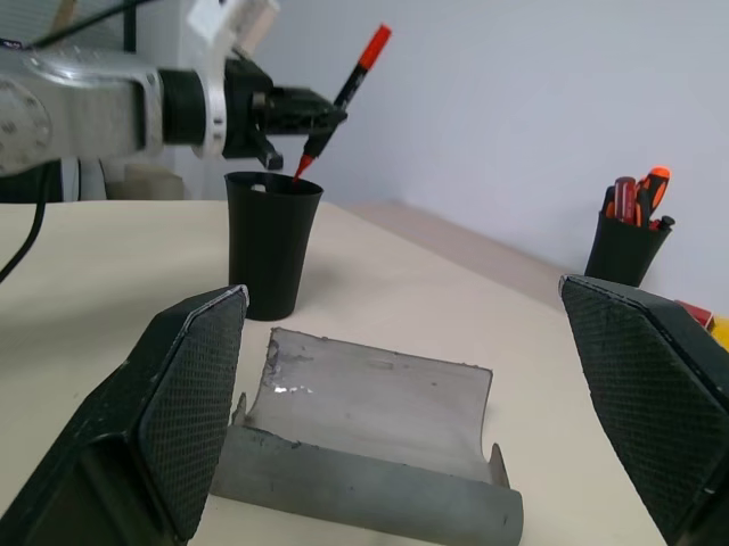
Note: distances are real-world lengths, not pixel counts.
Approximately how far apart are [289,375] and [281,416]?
28mm

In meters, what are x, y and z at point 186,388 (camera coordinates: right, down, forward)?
(-0.027, 0.018, 0.068)

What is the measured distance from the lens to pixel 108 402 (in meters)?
0.06

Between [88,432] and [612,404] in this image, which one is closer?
[88,432]

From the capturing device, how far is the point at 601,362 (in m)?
0.08

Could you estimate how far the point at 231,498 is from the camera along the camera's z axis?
0.716 feet

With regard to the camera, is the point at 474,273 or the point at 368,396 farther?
the point at 474,273

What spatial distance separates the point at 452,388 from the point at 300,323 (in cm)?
15.8

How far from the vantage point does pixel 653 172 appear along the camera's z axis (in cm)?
53.1

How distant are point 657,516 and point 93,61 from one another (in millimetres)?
308

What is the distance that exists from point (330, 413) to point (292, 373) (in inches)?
1.43

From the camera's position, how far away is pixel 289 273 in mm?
382

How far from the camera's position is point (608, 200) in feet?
1.80

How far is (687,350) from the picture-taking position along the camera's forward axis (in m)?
0.06

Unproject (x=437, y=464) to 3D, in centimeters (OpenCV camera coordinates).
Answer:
(4.5, 11.3, 26.1)

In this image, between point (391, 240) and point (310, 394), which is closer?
point (310, 394)

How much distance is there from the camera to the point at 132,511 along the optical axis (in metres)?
0.06

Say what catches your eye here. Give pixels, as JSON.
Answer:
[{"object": "black cup", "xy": [271, 241]}]
